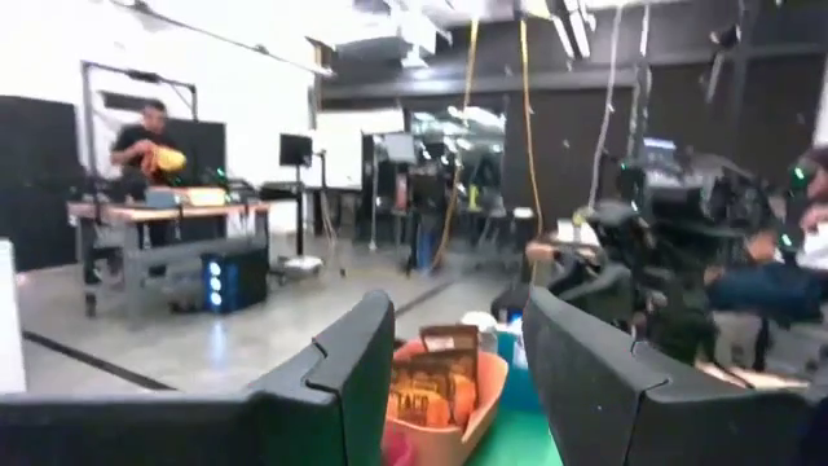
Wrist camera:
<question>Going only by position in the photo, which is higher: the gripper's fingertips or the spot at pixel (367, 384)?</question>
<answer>The gripper's fingertips.</answer>
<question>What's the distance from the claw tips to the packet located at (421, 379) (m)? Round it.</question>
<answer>About 0.40 m.</answer>
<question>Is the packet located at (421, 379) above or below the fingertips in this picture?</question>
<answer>Below.</answer>
